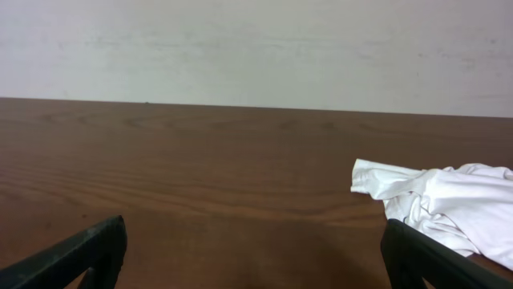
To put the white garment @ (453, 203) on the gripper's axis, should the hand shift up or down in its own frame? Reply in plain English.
Shift down.
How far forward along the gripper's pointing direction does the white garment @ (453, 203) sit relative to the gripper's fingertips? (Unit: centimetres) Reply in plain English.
About 17.2 centimetres, forward only.
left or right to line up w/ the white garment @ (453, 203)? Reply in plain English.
The white garment @ (453, 203)? right.
